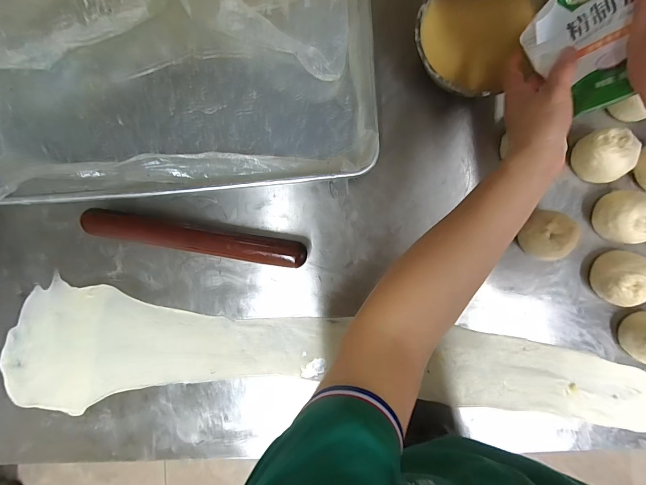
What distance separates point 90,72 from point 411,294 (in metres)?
0.569

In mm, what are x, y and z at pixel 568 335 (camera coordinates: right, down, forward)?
(356, 135, 461)

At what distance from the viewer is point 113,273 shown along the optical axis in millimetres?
480

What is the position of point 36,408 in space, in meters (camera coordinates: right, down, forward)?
(-0.440, 0.255, 0.489)

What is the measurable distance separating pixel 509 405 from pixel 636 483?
4.713 feet

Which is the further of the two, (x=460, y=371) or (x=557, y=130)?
(x=460, y=371)

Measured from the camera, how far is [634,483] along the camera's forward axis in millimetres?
1247

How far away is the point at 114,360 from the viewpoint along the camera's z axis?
0.490 metres

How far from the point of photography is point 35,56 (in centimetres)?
45.3

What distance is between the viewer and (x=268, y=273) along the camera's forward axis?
46.9 cm

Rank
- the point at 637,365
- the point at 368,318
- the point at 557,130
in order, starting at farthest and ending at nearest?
the point at 637,365 > the point at 557,130 > the point at 368,318

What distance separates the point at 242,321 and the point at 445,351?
30.0cm

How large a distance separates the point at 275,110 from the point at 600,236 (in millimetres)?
499

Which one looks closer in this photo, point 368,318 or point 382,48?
point 368,318

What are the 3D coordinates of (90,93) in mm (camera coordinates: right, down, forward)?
(-352, -225, 482)

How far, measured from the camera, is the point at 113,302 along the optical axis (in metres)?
0.481

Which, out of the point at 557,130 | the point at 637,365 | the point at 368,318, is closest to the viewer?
the point at 368,318

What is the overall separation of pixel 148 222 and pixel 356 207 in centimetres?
30.4

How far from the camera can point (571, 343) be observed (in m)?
0.459

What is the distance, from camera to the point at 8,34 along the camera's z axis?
0.409m

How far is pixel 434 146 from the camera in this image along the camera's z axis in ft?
1.642

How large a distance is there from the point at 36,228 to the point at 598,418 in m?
0.857

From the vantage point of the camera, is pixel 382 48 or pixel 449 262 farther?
pixel 382 48
